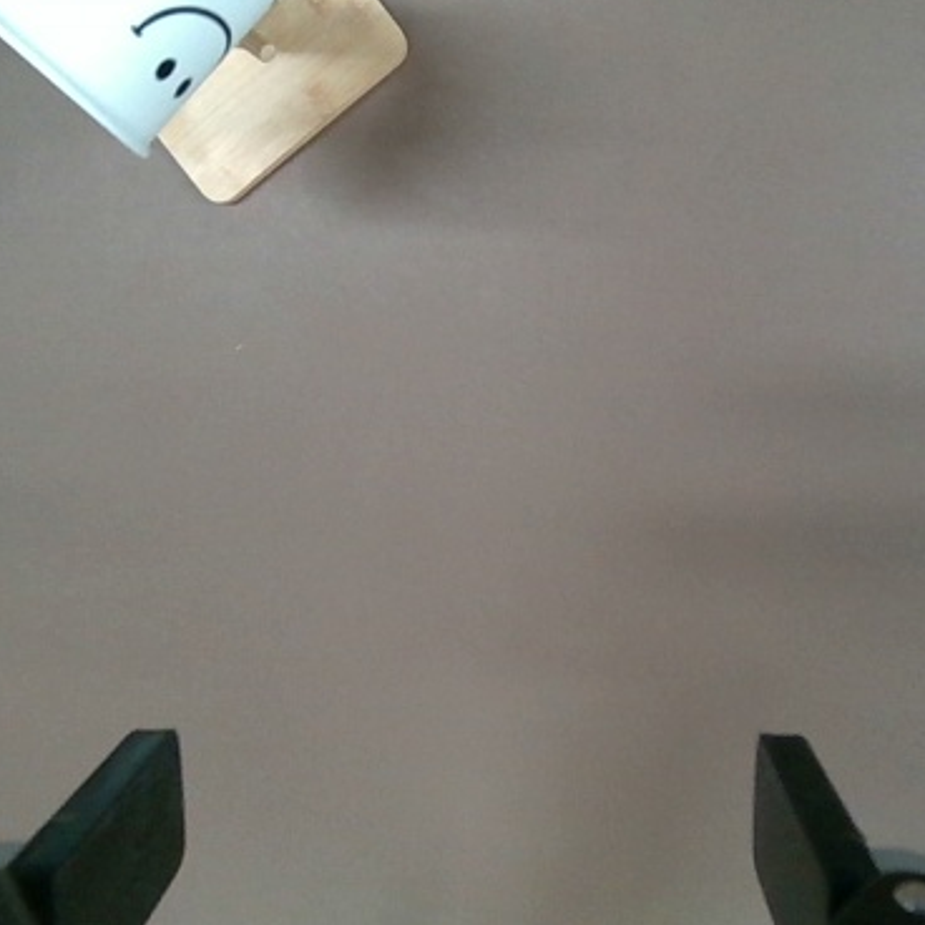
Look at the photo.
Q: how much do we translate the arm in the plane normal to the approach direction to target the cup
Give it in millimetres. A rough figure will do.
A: 124 millimetres to the left, 180 millimetres up
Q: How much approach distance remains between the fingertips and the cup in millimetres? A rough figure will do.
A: ~174 millimetres
